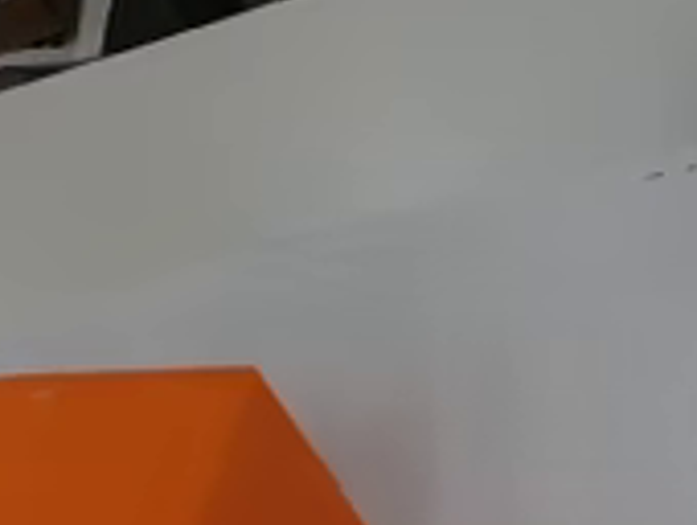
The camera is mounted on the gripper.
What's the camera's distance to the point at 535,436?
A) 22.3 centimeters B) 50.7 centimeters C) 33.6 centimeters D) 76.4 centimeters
A)
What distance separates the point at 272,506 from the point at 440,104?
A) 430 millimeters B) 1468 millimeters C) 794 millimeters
A)
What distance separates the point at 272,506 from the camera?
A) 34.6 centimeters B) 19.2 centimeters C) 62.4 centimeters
B)
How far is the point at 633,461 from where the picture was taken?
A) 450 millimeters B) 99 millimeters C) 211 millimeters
C)
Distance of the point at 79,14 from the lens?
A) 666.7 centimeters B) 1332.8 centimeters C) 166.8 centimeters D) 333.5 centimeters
C)
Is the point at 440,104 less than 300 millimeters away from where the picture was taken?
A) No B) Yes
A)
